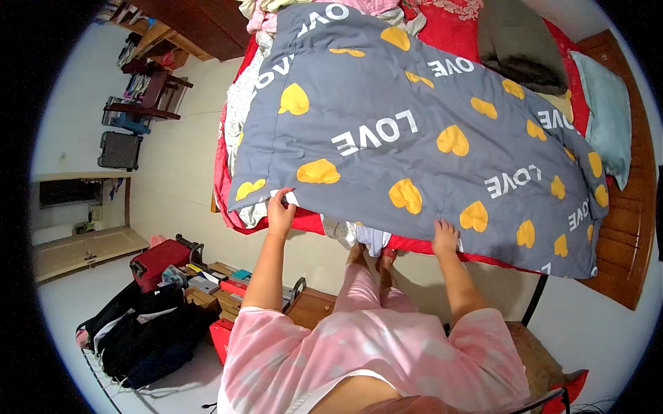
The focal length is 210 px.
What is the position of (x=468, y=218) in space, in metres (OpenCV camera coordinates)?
(0.456, 0.016, 0.731)

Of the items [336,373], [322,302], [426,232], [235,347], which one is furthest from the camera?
[322,302]

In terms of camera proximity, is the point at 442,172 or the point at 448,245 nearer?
the point at 448,245

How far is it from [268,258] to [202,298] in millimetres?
969

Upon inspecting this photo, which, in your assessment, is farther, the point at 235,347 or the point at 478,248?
the point at 478,248

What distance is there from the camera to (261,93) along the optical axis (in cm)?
65.2

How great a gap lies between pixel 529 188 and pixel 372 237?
73.8 centimetres

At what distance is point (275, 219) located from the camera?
0.500 m

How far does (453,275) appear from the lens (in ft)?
1.596

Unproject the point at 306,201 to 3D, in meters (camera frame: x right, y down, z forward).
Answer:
(-0.126, -0.034, 0.594)

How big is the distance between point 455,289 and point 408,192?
0.381 metres

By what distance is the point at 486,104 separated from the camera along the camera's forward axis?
2.207ft

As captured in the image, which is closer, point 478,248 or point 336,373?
point 336,373

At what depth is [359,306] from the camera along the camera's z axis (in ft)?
2.227

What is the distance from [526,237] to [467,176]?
16.17 inches

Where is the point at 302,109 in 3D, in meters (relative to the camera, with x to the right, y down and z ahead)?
(-0.164, -0.350, 0.639)

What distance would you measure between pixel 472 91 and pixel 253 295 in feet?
3.465

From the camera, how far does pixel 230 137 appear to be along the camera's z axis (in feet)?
2.430

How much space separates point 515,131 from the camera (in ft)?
2.161

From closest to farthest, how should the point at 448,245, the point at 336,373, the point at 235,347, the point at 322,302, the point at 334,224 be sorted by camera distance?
the point at 336,373 → the point at 235,347 → the point at 448,245 → the point at 334,224 → the point at 322,302

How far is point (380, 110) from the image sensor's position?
0.665 meters

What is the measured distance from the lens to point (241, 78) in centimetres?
75.2

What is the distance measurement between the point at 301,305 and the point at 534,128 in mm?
1566
